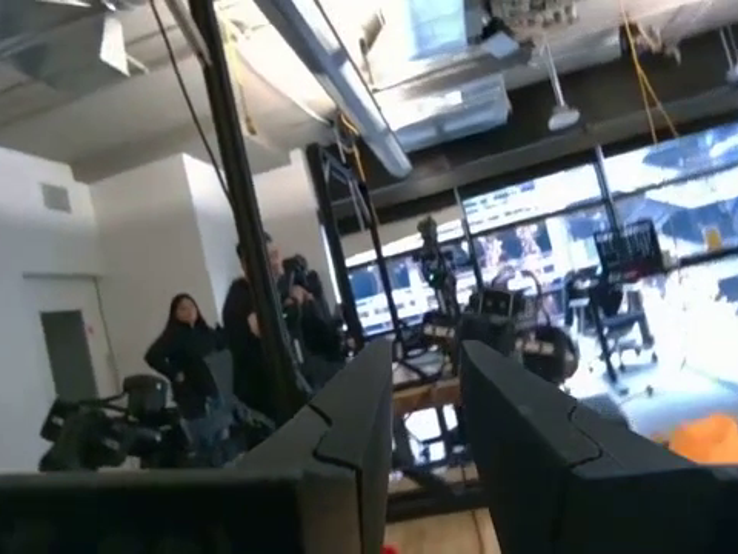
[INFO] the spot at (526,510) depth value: 0.07 metres
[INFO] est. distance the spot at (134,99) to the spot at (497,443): 4.45 metres
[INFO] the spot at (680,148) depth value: 4.27 metres
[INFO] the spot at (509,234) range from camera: 4.74 metres
